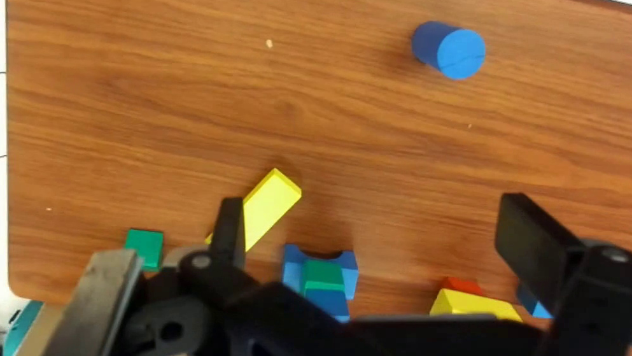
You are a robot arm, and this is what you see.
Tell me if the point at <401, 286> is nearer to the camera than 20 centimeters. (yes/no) No.
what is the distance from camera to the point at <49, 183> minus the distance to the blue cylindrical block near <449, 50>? The distance from the camera to the point at <49, 183> minus the distance to the blue cylindrical block near <449, 50> comes out to 8.6 centimeters.
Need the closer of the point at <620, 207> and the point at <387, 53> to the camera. Between the point at <620, 207> and the point at <387, 53>, the lens is nearest to the point at <387, 53>.
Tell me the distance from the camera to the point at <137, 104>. The distance from the camera to the point at <137, 104> is 35.4 centimeters.
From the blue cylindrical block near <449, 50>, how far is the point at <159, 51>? Measured point to point, the blue cylindrical block near <449, 50> and the point at <159, 51> are 20.5 centimeters apart.
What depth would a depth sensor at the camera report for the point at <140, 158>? The point at <140, 158> is at a depth of 37.1 centimeters.
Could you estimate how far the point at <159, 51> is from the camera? The distance from the camera to the point at <159, 51> is 33.8 centimeters.
